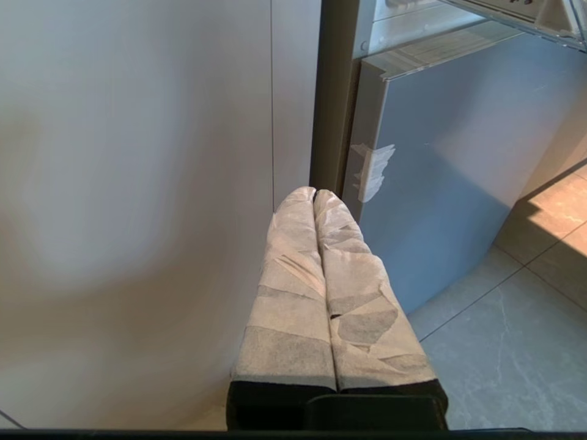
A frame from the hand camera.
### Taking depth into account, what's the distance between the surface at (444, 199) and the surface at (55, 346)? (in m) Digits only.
0.676

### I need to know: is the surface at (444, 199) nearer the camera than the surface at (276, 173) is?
no

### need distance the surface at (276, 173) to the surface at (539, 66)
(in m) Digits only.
0.453

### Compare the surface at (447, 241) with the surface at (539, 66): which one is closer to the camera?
surface at (539, 66)

